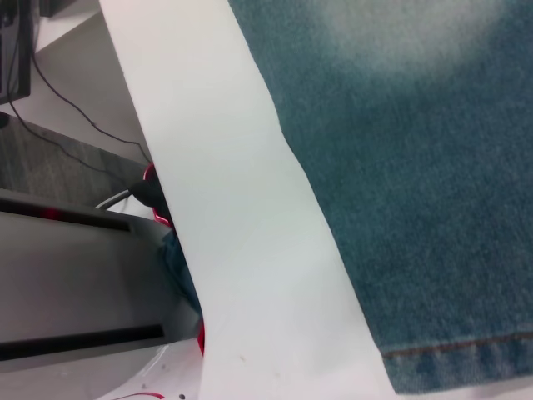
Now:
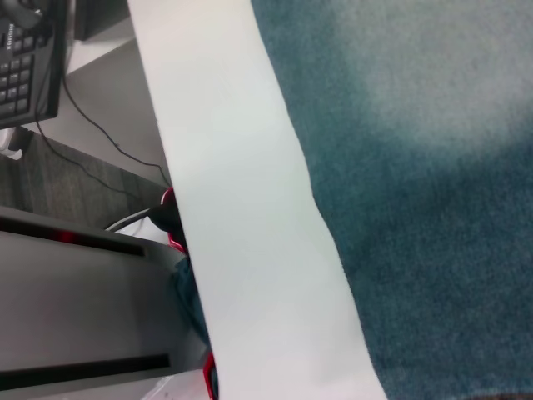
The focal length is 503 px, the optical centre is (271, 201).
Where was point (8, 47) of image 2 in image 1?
out of view
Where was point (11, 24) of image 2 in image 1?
out of view
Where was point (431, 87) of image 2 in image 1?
[389, 14]
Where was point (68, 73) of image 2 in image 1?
[37, 51]
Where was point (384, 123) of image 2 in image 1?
[345, 55]
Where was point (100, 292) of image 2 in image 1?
[88, 266]
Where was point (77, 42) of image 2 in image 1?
[43, 19]
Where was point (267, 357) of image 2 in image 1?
[247, 292]
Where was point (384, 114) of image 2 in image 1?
[344, 46]
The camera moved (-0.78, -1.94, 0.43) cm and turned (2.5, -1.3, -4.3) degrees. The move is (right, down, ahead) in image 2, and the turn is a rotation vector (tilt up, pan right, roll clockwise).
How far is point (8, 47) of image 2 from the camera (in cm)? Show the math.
Same point in image 1: out of view, so can't triangulate
Depth by eye ≈ 74.9 cm
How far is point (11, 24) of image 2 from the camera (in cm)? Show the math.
Same point in image 1: out of view, so can't triangulate
Depth by eye ≈ 76.1 cm
